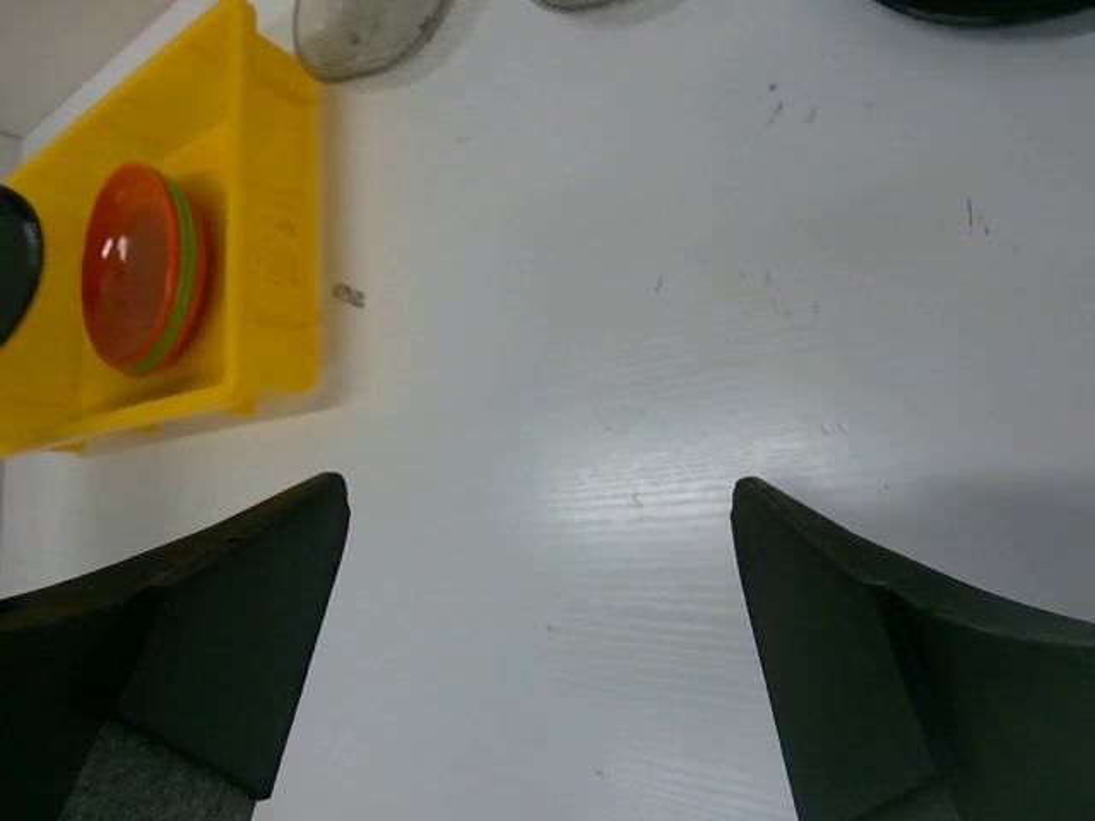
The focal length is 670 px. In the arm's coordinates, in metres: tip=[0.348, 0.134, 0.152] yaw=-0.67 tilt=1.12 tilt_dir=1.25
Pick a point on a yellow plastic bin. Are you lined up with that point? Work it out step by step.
Yellow plastic bin: pixel (260, 320)
Where the gripper would land, going straight down: (751, 496)
Gap right in the image ≈ -0.254 m
Gap up in the image ≈ 0.096 m
Image right, in the arm's axes = (cos(yaw), sin(yaw)) = (cos(-0.67), sin(-0.67)) = (0.784, -0.621)
Image up, in the arm's axes = (-sin(yaw), cos(yaw)) = (0.621, 0.784)
Move = gap right × image right + gap up × image up = -0.254 × (0.784, -0.621) + 0.096 × (0.621, 0.784) = (-0.140, 0.233) m
Target = tip + move = (0.348, 0.134) + (-0.140, 0.233) = (0.208, 0.367) m
Distance to move = √((-0.140)² + 0.233²) = 0.272 m
Lined up (within 0.02 m)? 0.272 ≥ 0.02, so no
